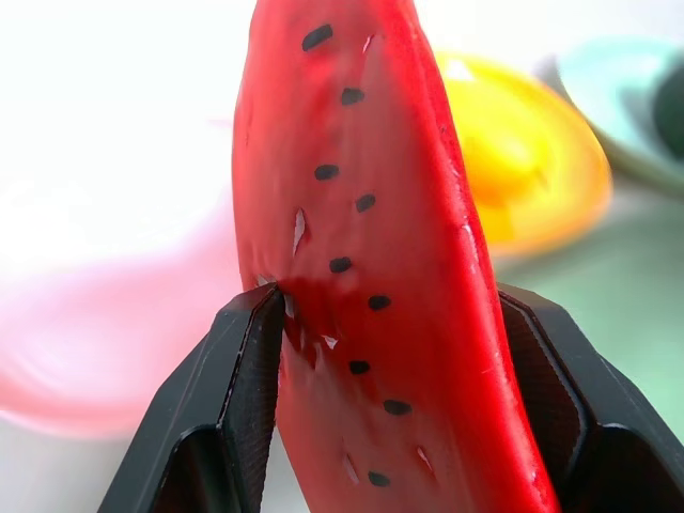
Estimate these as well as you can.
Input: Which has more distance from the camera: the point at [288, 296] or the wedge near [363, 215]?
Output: The point at [288, 296].
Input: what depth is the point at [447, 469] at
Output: Approximately 6.4cm.
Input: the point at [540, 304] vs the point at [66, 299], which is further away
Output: The point at [66, 299].
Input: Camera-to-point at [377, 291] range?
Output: Approximately 7.2cm.
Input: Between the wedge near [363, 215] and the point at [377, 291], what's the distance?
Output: Approximately 1.3cm.
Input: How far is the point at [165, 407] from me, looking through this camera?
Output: Approximately 6.3cm.
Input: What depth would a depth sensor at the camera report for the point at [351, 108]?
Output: Approximately 7.2cm.
